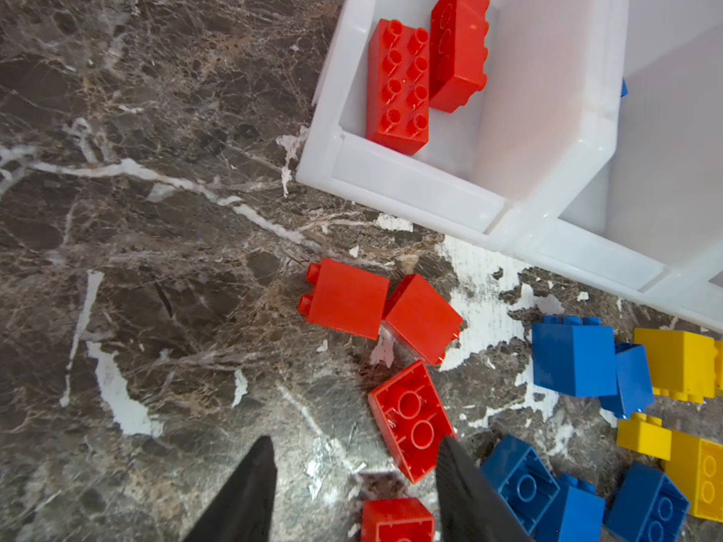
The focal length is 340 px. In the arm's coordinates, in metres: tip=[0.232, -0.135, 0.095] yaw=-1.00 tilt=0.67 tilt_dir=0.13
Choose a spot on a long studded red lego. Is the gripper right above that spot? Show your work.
Long studded red lego: at (405, 399)
Spot straight below the gripper: (296, 389)
Error right in the image: about 0.056 m
Error up in the image: about -0.006 m
Image right, in the arm's axes = (cos(yaw), sin(yaw)) = (cos(-1.00), sin(-1.00)) = (0.540, -0.841)
Image up, in the arm's axes = (-sin(yaw), cos(yaw)) = (0.841, 0.540)
Move = error right * image right + error up * image up = 0.056 * (0.540, -0.841) + (-0.006) * (0.841, 0.540) = (0.025, -0.050) m
New position = tip + move = (0.232, -0.135) + (0.025, -0.050) = (0.257, -0.185) m
Distance to move = sqrt(0.025^2 + (-0.050)^2) = 0.056 m
Lined up (within 0.02 m)? 0.056 >= 0.02, so no
